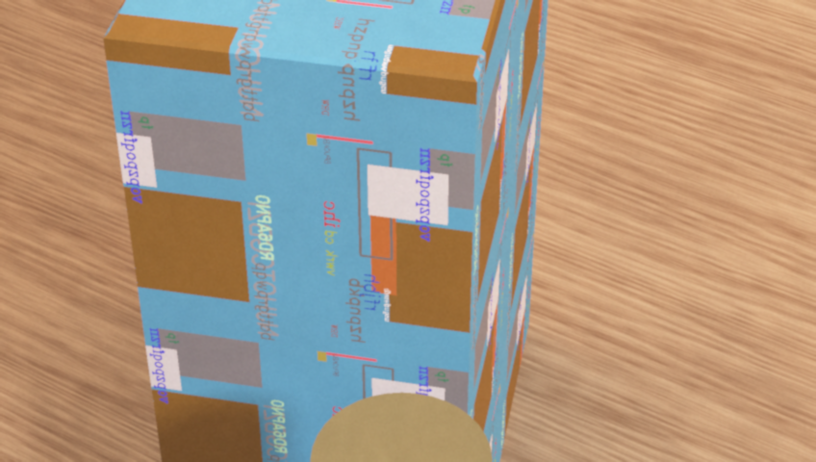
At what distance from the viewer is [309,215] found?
339 mm

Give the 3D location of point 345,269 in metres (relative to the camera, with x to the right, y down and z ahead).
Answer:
(-0.012, 0.007, 0.346)

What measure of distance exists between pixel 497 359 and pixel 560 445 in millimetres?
59

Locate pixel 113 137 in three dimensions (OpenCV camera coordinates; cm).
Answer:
(-9.0, -2.9, 55.9)

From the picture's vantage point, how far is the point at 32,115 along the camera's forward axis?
1.862ft

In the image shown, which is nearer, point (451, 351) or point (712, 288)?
point (451, 351)

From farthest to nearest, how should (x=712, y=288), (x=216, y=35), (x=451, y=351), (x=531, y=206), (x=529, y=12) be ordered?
1. (x=712, y=288)
2. (x=531, y=206)
3. (x=529, y=12)
4. (x=451, y=351)
5. (x=216, y=35)

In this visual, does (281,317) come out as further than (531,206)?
No

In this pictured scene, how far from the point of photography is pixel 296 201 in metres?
0.337

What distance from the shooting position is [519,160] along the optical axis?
0.406m

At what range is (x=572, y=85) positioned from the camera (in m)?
0.578

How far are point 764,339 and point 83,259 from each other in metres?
0.191

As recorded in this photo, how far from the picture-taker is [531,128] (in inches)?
16.80

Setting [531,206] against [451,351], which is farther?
[531,206]

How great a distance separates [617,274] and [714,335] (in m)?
0.034

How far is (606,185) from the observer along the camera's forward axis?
542 millimetres

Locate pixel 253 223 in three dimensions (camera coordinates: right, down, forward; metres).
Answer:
(-0.029, -0.001, 0.343)

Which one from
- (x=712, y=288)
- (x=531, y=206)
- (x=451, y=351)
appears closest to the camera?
(x=451, y=351)

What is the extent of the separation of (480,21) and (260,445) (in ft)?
0.368

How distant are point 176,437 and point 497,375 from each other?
7.9cm

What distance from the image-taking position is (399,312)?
35.1cm

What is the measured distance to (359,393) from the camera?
369 mm

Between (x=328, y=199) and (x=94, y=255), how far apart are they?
0.199 meters
